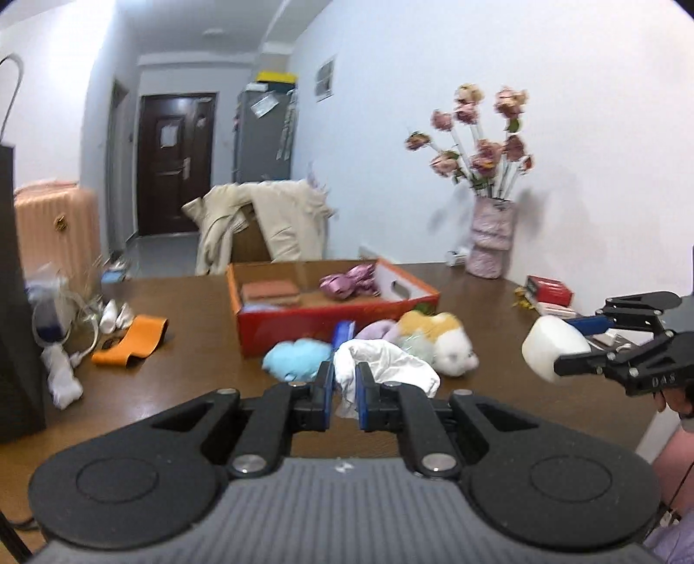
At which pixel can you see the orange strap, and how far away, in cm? column 130, row 342, 40.8 cm
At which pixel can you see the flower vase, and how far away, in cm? column 492, row 247, 87.3 cm
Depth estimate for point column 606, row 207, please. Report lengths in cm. Around 60.2 cm.
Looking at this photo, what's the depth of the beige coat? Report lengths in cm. Around 129.0 cm.
